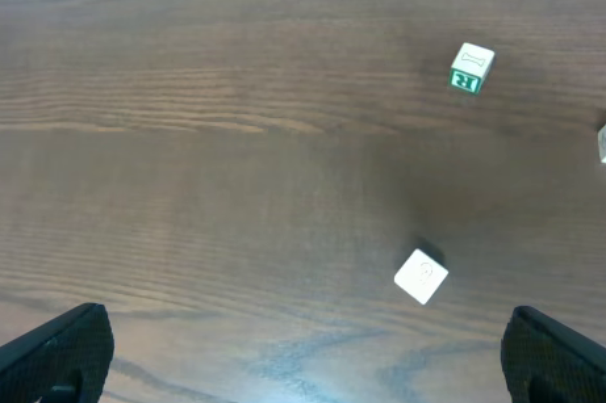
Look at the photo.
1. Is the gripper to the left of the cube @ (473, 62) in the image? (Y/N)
Y.
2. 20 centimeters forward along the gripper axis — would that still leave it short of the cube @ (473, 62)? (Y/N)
Y.
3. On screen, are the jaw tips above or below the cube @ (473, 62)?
Below.
